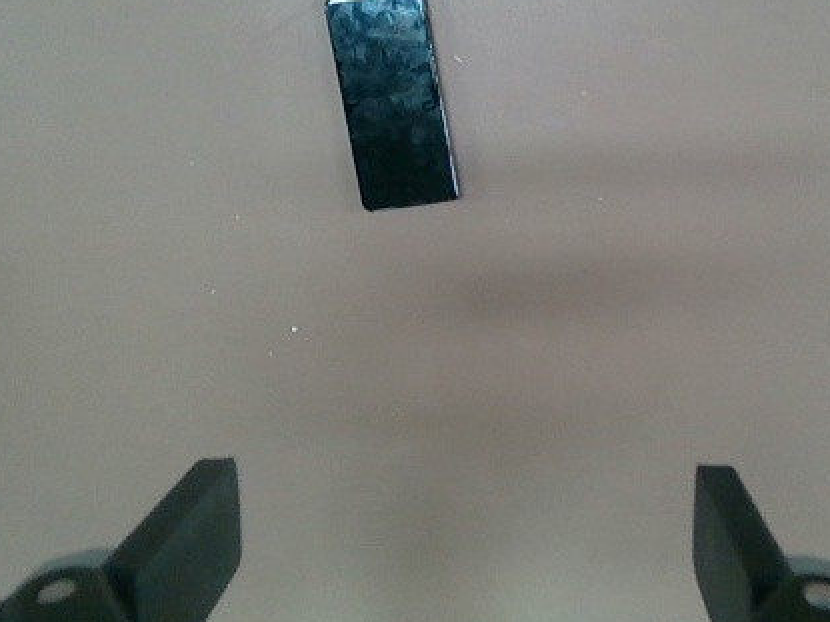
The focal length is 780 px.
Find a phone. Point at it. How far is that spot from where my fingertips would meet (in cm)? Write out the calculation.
Where the fingertips would meet: pixel (474, 482), depth ≈ 16.4 cm
Phone: pixel (381, 29), depth ≈ 55.3 cm
Ahead = object depth - fingertip depth = 55.3 - 16.4 = 38.9 cm
Right of the fingertips ≈ -9.2 cm
Down from the fingertips ≈ -18.3 cm
Distance = √(ahead² + right² + down²) = √(38.9² + (-9.2)² + (-18.3)²) = 44.0 cm
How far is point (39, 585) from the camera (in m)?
0.112
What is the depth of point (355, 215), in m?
0.589
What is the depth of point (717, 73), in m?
0.567
